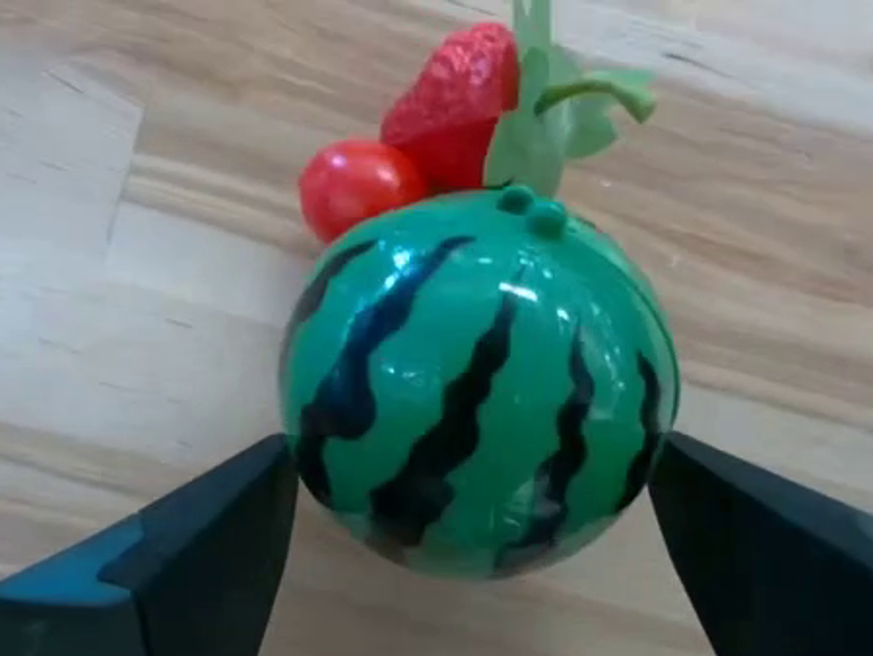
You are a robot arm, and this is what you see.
is the robot's gripper to the right of the small red tomato at x=361, y=183? Yes or no?

Yes

Measured directly from the gripper's fingertips, is the strawberry at x=464, y=92 at most 0.04m away? Yes or no?

No

For the gripper to avoid the small red tomato at x=361, y=183, is the correct image-space direction down or up?

down

